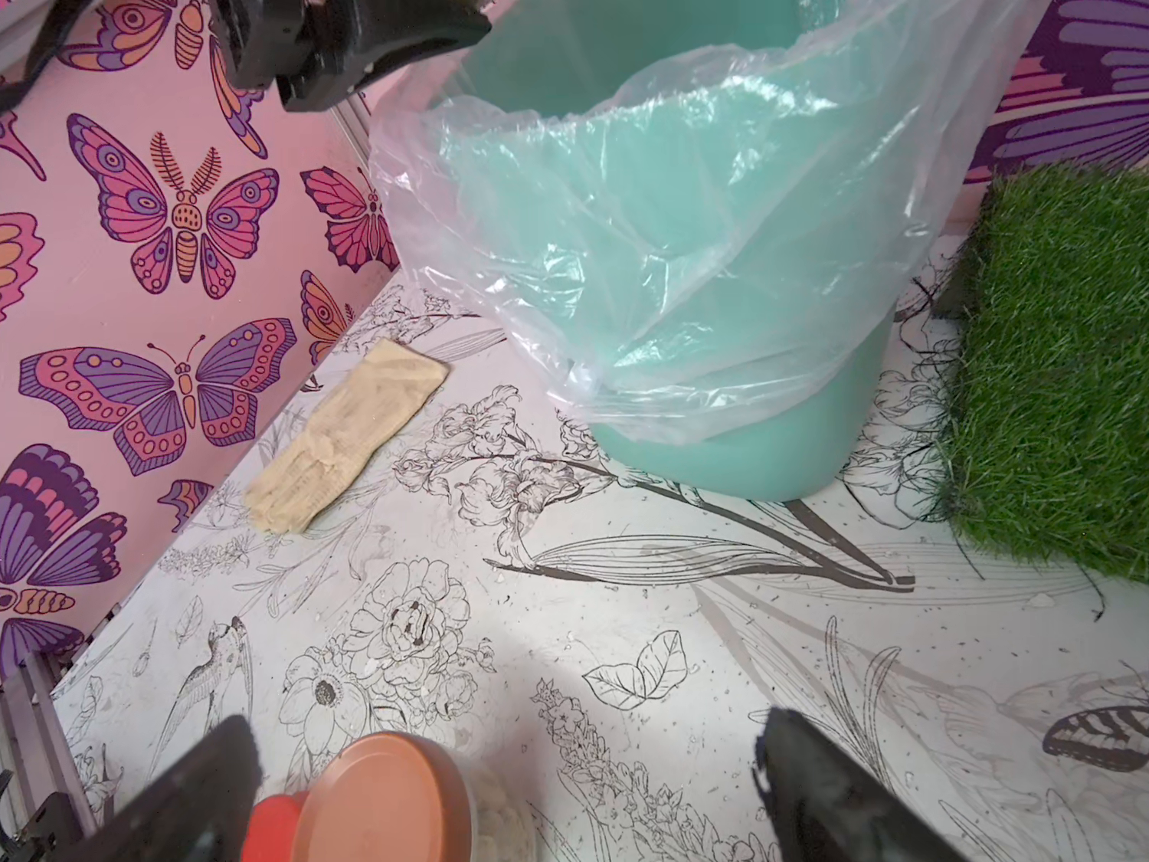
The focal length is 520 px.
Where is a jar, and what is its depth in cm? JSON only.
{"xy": [415, 834], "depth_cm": 21.8}
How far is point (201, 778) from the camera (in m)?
0.079
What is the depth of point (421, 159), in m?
0.213
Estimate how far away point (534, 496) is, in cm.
42.8
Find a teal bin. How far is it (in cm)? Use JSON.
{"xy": [670, 177], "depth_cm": 17.0}
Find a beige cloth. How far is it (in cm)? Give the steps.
Position in the image: (384, 391)
Opposite edges: (259, 527), (418, 354)
Span in the image = √((418 - 259)² + (527 - 354)²) = 235 px
True span ≈ 24.4 cm
Depth = focal length × true span / span in the image = 520 × 24.4 / 235 = 54.0 cm
